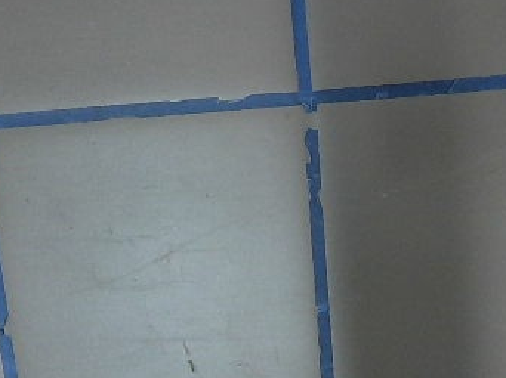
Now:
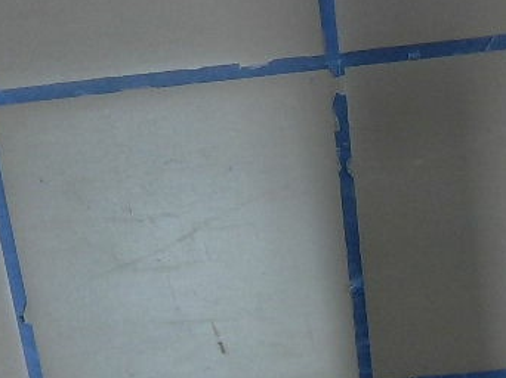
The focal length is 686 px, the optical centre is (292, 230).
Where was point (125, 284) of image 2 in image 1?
[102, 301]
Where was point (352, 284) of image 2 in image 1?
[319, 309]
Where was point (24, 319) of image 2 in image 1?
[4, 332]
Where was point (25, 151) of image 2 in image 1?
[14, 172]
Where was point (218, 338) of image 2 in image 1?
[188, 357]
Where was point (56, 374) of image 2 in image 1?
out of view
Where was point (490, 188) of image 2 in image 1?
[451, 222]
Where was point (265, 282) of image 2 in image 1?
[236, 304]
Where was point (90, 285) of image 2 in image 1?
[69, 301]
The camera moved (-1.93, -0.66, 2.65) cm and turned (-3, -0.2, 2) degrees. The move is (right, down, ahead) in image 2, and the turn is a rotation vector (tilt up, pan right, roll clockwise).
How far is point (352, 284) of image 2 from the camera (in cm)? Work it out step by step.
Same point in image 1: (319, 309)
Lens distortion: small
Corrected for the turn = (319, 309) rotated by (3, 0.2, -2) degrees = (323, 272)
Shift in x = 323 − 352 = -29 px
Pixels from centre = 323 − 292 = 31 px
Depth = (focal length × move right − pixels from centre × move ahead) ÷ shift = (686 × (-1.93) − 31 × 2.65) ÷ (-29) = (-1323.98 − 82.15) ÷ (-29) = -1406.13 ÷ (-29) = 48.5 cm
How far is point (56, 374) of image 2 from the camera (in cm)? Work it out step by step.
Same point in image 1: out of view, so can't triangulate
Depth by eye ≈ 50.1 cm
